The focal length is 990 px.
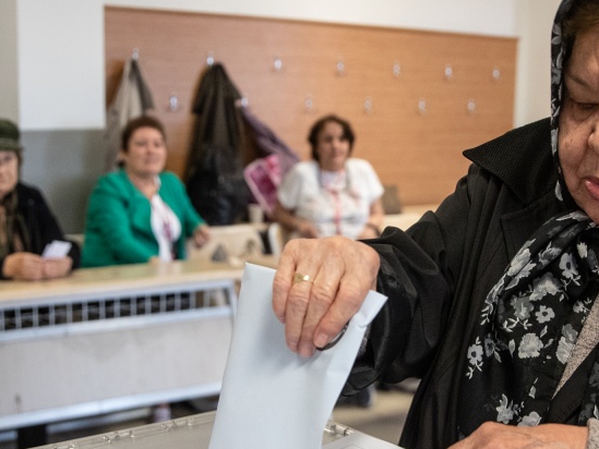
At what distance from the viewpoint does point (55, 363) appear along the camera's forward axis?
3.53m

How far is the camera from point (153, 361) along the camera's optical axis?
12.4 ft

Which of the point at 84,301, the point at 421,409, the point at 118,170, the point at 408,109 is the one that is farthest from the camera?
the point at 408,109

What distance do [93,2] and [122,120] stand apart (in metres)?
0.63

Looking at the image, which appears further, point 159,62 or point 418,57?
point 418,57

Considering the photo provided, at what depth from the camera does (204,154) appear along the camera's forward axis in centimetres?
565

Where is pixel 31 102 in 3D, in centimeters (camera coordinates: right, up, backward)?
(-136, 62, -501)

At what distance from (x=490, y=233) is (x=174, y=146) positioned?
4.75 m

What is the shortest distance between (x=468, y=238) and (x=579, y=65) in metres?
0.28

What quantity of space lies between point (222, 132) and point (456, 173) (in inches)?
89.2

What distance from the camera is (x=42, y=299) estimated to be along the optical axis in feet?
11.2

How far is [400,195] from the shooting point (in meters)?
7.10

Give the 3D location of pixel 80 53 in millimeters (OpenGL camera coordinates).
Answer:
(-1145, 889, -5158)

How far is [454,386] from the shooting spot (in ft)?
3.74

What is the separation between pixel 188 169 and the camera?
581cm

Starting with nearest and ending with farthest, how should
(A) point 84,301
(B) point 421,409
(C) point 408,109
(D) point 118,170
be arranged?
(B) point 421,409 → (A) point 84,301 → (D) point 118,170 → (C) point 408,109

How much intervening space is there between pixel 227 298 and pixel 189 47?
2268mm

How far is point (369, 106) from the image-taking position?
22.4 feet

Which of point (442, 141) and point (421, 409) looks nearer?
point (421, 409)

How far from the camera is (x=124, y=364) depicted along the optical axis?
3.71m

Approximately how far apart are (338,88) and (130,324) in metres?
3.31

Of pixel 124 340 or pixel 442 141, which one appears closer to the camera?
pixel 124 340

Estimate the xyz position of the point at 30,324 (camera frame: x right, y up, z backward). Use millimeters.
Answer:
(-981, -364, -3555)
